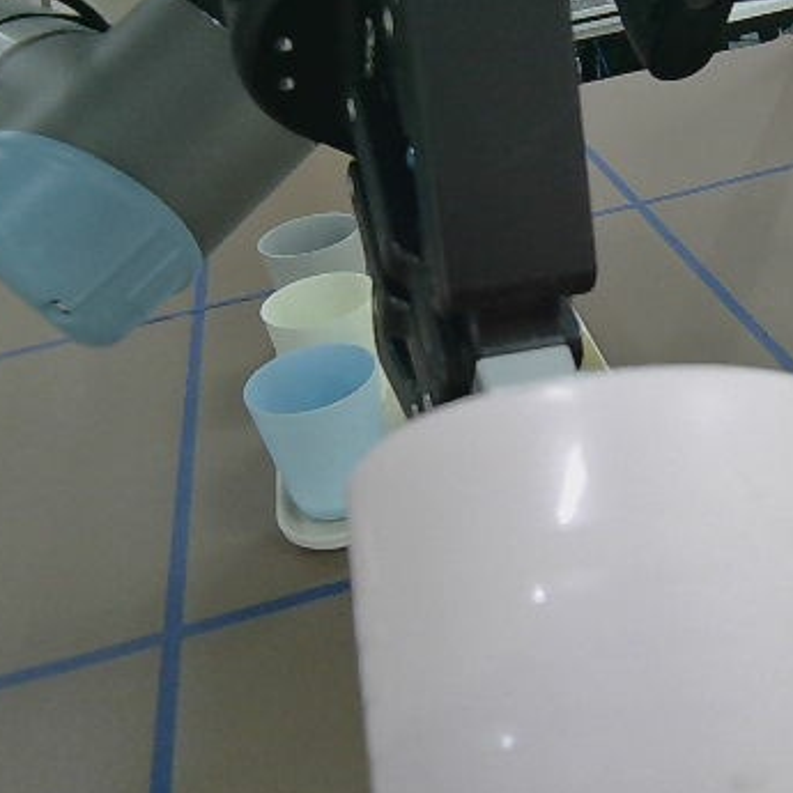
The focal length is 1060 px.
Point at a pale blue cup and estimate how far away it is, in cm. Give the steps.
Pixel: (311, 398)
Endpoints: (273, 456), (380, 404)
Span in the image = √((380 - 273)² + (456 - 404)²) = 119 px
Actual span ≈ 6.6 cm
Distance from the camera = focal length · actual span / span in the image = 1060 · 6.6 / 119 = 58.8 cm
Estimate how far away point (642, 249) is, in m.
0.891
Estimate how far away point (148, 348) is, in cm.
86.4
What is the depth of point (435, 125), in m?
0.205
